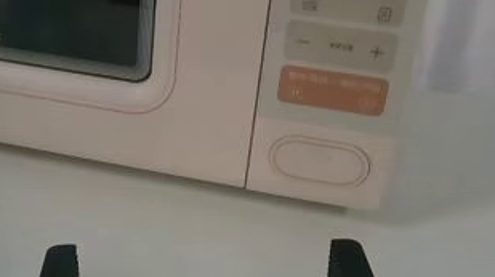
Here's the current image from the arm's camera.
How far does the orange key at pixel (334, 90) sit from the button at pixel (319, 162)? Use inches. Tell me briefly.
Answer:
I get 1.8 inches.
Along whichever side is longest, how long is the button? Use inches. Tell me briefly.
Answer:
About 2.3 inches, I think.
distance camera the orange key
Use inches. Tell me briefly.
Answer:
Somewhere near 13.6 inches.
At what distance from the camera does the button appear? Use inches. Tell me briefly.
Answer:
I'd say 14.3 inches.
